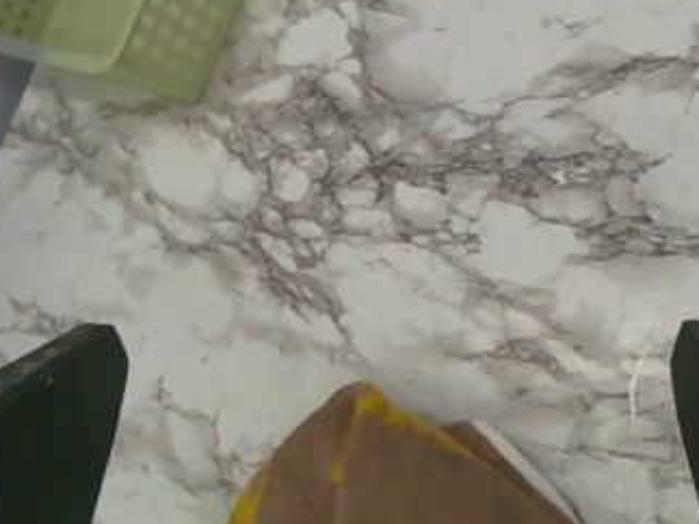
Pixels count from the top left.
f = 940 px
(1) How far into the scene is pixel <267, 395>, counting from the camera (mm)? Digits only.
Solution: 549
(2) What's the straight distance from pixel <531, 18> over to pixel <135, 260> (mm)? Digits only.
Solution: 302
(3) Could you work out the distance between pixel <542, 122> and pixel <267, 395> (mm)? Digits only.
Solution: 219
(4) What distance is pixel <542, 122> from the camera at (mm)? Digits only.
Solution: 495
